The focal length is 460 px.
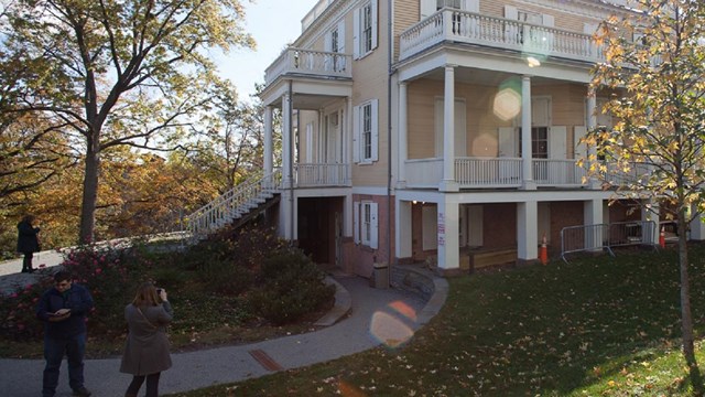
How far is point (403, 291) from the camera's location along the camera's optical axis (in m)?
13.7

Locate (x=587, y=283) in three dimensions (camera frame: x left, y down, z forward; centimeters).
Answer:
(-563, 204, 1103)

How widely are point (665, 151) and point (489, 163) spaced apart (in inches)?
305

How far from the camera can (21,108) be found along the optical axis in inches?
687

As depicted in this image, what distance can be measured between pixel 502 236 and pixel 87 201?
16.1 m

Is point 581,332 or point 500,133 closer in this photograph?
point 581,332

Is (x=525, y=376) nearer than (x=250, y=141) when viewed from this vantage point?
Yes

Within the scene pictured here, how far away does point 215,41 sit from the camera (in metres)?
19.6

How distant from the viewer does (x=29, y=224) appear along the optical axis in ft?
47.2

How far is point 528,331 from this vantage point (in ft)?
27.1

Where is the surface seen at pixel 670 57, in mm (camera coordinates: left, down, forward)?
(-3719, -1643, 5391)

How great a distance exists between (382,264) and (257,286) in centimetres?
409

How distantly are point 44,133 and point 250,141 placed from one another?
1351cm

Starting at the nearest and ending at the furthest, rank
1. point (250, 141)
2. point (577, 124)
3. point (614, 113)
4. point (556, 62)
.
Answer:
1. point (614, 113)
2. point (556, 62)
3. point (577, 124)
4. point (250, 141)

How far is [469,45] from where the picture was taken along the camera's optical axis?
12.6 m

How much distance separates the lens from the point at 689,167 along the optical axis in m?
5.58

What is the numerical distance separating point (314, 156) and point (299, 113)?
329cm

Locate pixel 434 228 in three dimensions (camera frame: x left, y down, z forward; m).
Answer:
(-2.73, 1.01, 15.34)

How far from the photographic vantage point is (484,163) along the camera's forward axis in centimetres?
1319

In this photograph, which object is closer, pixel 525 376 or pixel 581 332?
pixel 525 376

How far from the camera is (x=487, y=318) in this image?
9.13 meters

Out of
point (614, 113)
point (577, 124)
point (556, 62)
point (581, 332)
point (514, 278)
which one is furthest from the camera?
point (577, 124)

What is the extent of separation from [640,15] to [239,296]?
383 inches
